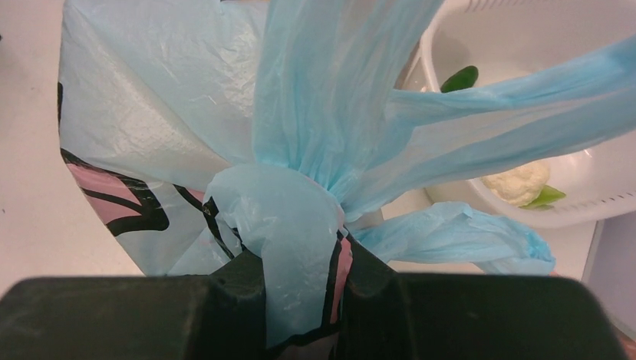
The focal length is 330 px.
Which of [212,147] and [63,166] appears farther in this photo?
[63,166]

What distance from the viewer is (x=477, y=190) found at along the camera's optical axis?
33.7 cm

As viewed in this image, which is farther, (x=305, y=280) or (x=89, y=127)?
(x=89, y=127)

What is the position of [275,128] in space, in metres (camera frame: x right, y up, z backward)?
(-0.014, 0.017, -0.110)

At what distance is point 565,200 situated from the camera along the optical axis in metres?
0.383

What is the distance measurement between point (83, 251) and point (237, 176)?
0.412 metres

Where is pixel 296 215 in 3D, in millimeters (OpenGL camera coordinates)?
(-6, -10, -93)

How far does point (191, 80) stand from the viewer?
11.2cm

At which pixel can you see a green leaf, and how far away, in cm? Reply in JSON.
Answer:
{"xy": [460, 78], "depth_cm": 49.4}

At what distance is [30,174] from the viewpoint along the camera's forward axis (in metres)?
0.418

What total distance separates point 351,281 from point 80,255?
45.1 centimetres

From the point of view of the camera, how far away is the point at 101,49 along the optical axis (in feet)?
0.356

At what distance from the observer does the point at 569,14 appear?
1.506 feet

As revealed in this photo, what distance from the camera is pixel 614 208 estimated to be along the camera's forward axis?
0.351m

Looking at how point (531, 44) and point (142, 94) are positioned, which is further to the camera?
point (531, 44)

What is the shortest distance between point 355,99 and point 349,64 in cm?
1.1

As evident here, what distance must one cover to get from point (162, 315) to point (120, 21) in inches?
4.53

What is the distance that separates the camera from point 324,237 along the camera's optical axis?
9.1 cm
